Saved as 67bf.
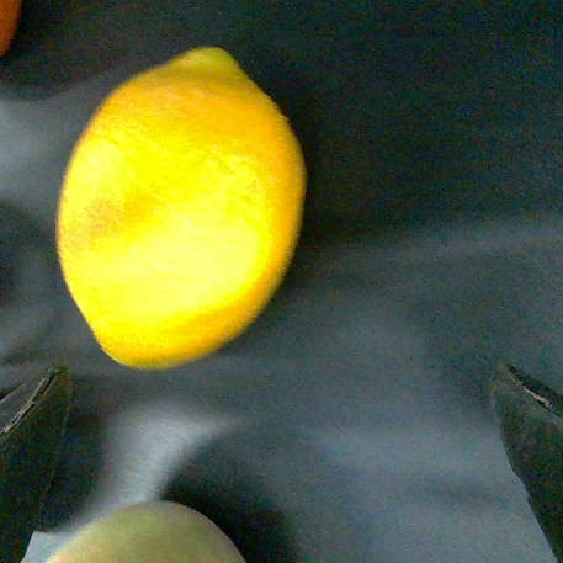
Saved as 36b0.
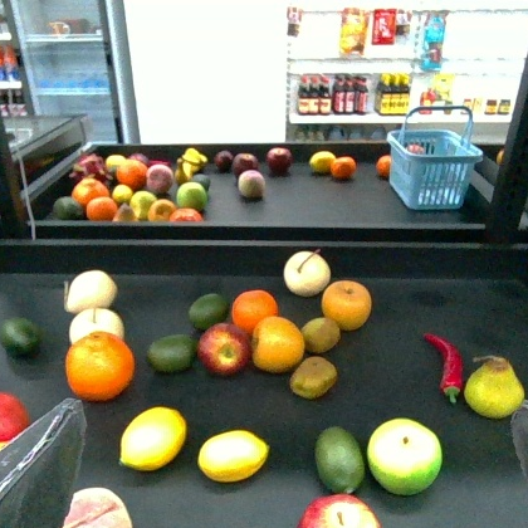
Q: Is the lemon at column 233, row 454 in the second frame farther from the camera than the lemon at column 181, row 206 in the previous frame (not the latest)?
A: yes
